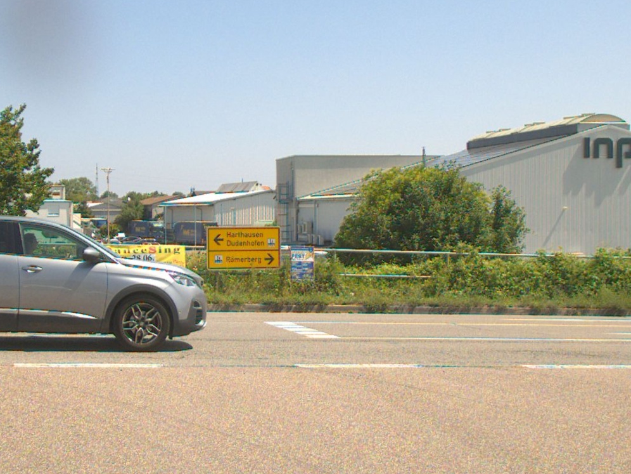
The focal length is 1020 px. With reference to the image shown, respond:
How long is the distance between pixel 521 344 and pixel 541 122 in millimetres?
59703

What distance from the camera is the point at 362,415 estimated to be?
8507 mm

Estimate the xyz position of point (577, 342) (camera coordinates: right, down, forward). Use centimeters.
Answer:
(388, 150, 1567)

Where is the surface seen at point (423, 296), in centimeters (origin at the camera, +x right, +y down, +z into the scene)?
(241, 126, 2335)

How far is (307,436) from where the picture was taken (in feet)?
24.8

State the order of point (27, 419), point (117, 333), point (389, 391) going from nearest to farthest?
point (27, 419) < point (389, 391) < point (117, 333)

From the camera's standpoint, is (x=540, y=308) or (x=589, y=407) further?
(x=540, y=308)

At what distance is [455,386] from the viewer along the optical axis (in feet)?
34.6

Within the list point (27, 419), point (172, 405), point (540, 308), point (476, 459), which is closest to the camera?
point (476, 459)

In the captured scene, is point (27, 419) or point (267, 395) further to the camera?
point (267, 395)

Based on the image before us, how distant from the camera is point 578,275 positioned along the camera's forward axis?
88.9ft

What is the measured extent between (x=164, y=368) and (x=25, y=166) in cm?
1727

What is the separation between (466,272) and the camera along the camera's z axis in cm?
2627

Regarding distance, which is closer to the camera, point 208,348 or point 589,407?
point 589,407

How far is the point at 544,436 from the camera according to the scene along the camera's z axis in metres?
8.05

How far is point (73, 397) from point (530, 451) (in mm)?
3976

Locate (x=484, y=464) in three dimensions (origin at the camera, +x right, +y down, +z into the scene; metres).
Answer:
(1.11, 1.42, 6.87)

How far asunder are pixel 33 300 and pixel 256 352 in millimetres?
2840

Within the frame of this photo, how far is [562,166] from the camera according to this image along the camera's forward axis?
63.4m

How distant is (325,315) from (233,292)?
2.53 metres

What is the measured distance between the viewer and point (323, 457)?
6958mm

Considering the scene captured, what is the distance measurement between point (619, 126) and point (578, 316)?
4478 centimetres

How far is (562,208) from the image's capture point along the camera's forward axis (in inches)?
2497
